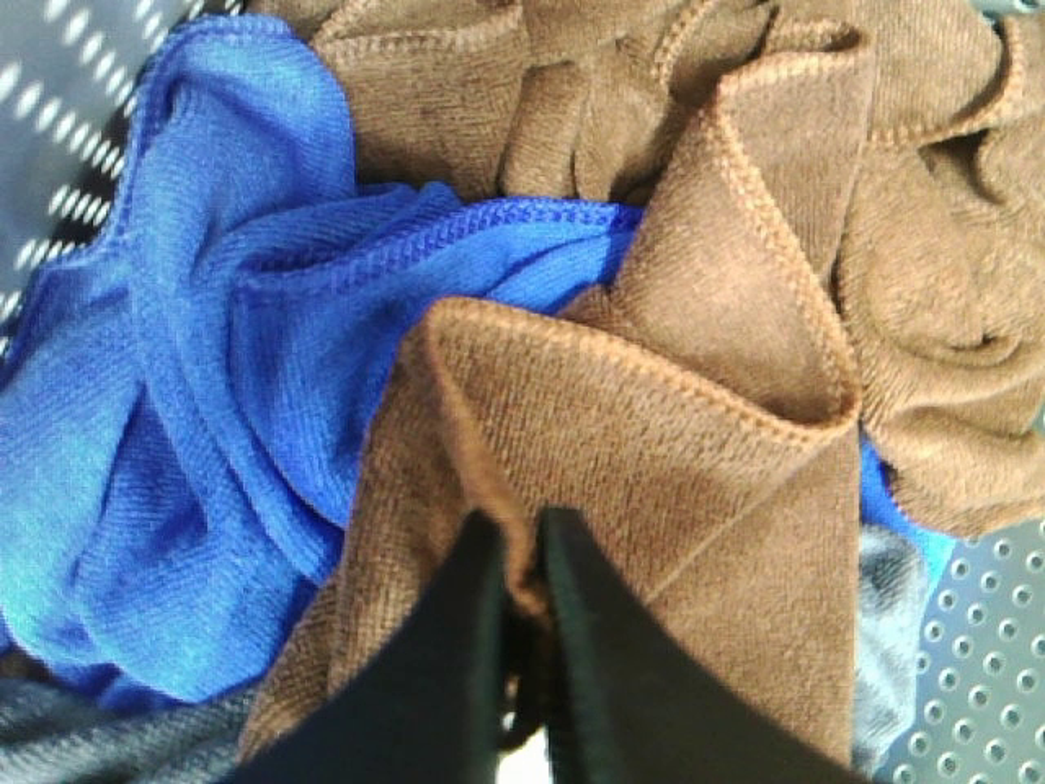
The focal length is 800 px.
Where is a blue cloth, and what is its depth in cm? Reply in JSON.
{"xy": [214, 360], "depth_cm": 13.1}
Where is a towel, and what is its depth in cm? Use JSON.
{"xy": [655, 472], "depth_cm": 15.5}
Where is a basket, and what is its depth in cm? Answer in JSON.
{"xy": [980, 636], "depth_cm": 22.9}
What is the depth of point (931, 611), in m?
0.24
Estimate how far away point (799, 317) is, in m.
0.16
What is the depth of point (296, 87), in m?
0.15
